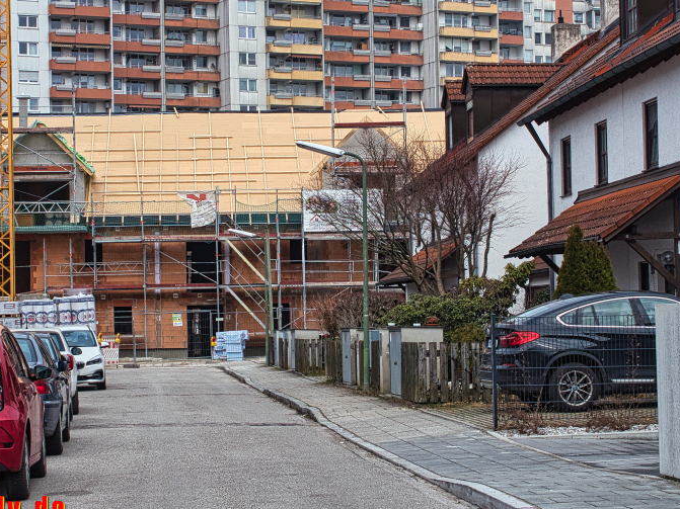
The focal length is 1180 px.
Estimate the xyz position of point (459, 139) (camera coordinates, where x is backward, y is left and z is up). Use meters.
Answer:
(-37.63, -3.81, 3.69)

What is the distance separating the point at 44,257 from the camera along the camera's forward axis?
56.8m

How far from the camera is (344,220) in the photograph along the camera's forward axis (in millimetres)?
35468

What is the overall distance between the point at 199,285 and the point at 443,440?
139 feet

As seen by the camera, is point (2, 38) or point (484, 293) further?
point (2, 38)

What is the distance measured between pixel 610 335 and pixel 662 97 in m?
8.02

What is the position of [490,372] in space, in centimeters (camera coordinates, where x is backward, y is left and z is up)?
(-1569, -200, -157)

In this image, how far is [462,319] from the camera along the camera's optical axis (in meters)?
21.9

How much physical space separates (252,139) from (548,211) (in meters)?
35.1

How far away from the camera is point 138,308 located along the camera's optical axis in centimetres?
5734

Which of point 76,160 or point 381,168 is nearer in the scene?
point 381,168

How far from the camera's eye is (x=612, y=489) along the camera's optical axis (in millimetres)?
9861

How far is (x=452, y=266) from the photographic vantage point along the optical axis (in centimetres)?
3647

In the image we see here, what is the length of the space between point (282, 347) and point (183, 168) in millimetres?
22609

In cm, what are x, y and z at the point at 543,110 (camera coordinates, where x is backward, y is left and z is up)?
(-2680, -462, 327)

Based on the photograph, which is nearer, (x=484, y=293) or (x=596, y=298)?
(x=596, y=298)

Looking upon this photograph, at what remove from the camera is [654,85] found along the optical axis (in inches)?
867

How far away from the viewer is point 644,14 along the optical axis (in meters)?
24.7

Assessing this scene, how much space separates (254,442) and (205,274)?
42652mm

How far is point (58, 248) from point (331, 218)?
72.6 feet

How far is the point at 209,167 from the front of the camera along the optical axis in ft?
199

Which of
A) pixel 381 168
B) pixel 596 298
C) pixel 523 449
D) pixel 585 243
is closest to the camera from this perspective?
pixel 523 449

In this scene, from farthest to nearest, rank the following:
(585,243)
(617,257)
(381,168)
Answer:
1. (381,168)
2. (617,257)
3. (585,243)
